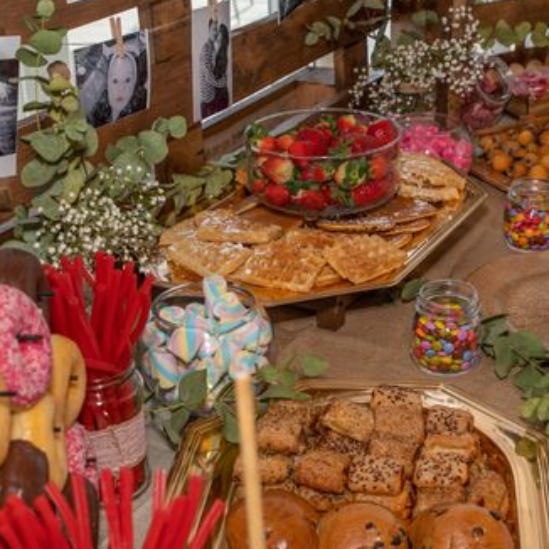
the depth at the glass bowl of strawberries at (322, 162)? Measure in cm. Looks like 217.8 cm.
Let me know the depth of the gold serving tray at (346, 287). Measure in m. 2.024 m or so.
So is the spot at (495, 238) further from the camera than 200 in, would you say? nope
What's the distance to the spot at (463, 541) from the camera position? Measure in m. About 1.665 m.
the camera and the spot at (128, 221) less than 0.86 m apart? nope
